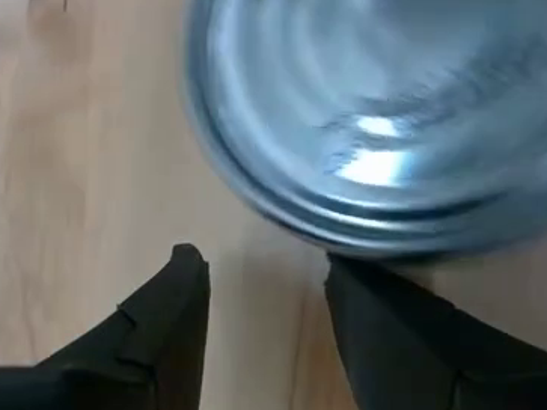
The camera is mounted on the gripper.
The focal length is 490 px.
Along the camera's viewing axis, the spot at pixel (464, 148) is 8.4cm out.
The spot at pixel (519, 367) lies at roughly 6.1cm from the camera.
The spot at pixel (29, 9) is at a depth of 15.8cm.
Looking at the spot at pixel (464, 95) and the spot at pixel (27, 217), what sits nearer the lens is the spot at pixel (464, 95).
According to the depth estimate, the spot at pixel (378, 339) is 8.1cm from the camera.
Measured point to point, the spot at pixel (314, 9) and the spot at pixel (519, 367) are 6.8cm apart.
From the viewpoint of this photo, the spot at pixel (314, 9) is 9.3cm away.
